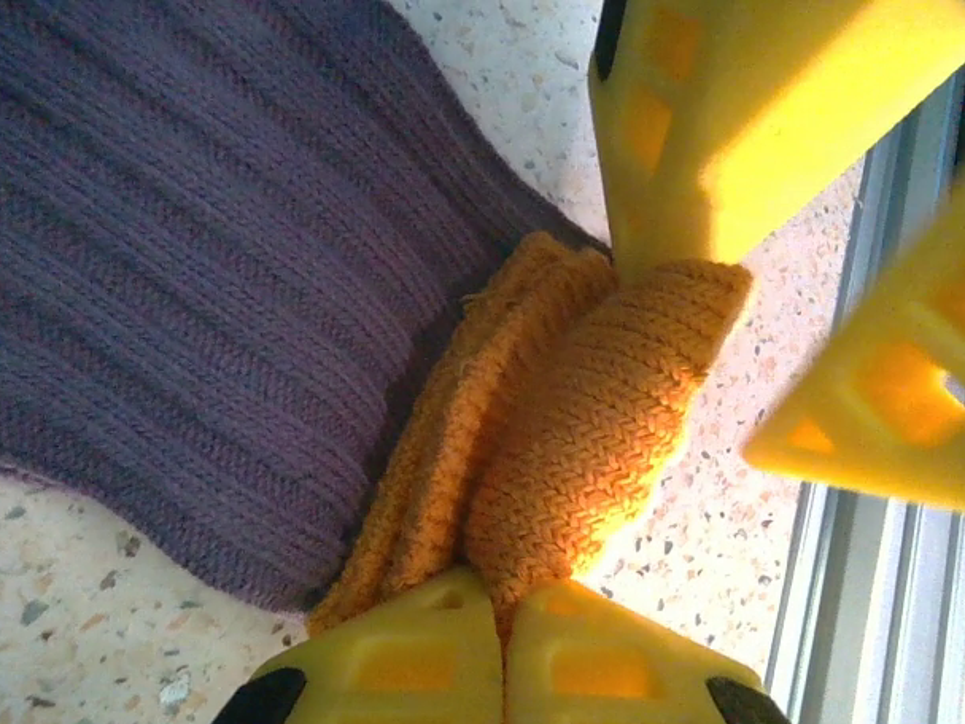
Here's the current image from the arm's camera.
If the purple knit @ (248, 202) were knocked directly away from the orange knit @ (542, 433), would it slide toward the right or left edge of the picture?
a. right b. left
b
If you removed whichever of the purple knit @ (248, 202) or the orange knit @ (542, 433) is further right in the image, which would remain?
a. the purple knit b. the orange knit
a
